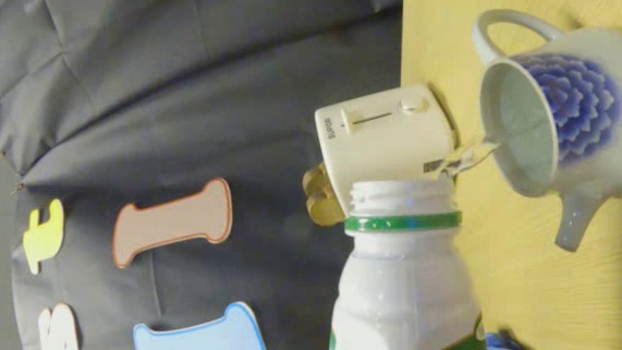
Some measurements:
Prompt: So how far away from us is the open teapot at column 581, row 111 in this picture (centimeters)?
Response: Roughly 10.8 centimeters.

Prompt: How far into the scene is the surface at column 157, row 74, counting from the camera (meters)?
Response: Roughly 0.791 meters.

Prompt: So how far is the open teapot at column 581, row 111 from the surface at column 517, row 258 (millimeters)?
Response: Roughly 287 millimeters.

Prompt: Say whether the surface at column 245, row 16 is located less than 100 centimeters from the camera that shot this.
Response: Yes.

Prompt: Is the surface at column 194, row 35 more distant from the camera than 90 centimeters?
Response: No.

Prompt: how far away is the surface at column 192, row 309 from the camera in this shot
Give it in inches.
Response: Roughly 24.0 inches.

